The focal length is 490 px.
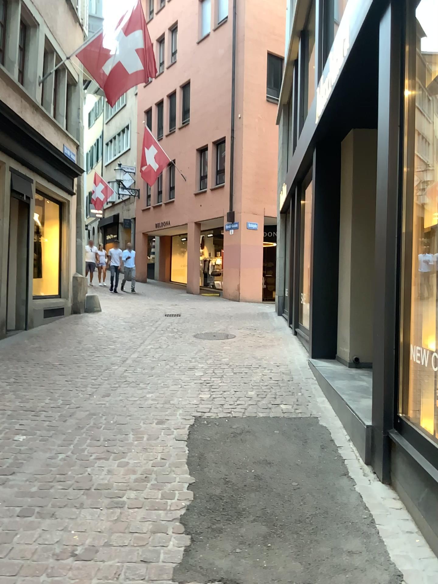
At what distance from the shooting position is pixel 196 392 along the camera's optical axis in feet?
15.1

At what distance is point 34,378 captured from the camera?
4.96 meters

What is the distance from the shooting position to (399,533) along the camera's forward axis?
224cm

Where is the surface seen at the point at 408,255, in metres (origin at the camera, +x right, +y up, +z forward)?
(1.09, 0.17, 2.77)

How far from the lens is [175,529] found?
2.28 m

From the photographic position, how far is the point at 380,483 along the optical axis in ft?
8.89

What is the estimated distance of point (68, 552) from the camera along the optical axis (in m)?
2.12

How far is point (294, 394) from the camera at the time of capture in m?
4.53

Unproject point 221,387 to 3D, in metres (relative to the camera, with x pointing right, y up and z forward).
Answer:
(0.03, -1.00, 4.75)

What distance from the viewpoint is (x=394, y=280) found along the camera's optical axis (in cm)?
280

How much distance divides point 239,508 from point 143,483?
0.60 meters

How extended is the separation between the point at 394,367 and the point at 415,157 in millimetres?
1213

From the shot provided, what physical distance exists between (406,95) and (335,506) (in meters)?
2.30

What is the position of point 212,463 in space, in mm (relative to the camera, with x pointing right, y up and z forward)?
(-37, -1110, 3035)

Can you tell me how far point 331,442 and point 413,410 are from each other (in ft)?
2.67

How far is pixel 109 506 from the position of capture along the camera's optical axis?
249 centimetres

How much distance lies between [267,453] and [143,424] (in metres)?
1.04
